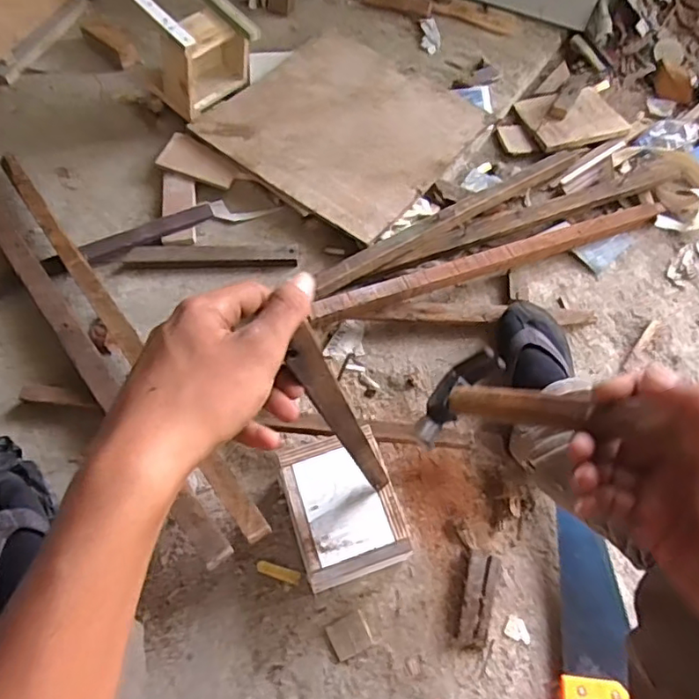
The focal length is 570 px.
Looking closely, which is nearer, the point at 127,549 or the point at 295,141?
the point at 127,549

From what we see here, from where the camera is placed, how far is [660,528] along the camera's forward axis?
0.976 ft

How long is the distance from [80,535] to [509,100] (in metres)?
1.111

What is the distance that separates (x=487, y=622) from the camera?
70.3 centimetres

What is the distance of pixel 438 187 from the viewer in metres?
0.967

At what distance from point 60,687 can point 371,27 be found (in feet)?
4.049

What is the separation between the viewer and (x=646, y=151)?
1.052 meters

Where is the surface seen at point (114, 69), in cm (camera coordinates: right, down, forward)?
(-44.5, -52.9, 108.4)

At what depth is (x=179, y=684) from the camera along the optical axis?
67.7 centimetres

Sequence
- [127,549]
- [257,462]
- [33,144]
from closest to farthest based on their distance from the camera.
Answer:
1. [127,549]
2. [257,462]
3. [33,144]

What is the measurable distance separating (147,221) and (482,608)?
2.485 ft

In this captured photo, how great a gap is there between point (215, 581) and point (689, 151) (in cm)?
108.9

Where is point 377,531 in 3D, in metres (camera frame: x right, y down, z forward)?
(0.032, 0.209, 0.657)

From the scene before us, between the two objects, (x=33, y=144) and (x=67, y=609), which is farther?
(x=33, y=144)

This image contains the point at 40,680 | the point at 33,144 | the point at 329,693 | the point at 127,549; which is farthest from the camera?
the point at 33,144

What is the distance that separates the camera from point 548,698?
26.61 inches

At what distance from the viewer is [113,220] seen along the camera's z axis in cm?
93.3

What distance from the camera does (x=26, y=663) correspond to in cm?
19.5

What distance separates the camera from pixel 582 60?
3.829 feet

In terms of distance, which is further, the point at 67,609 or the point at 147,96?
the point at 147,96

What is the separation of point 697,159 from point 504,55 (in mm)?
415

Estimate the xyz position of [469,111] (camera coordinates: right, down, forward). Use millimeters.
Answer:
(212, -420, 1010)

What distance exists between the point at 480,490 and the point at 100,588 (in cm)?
64.5
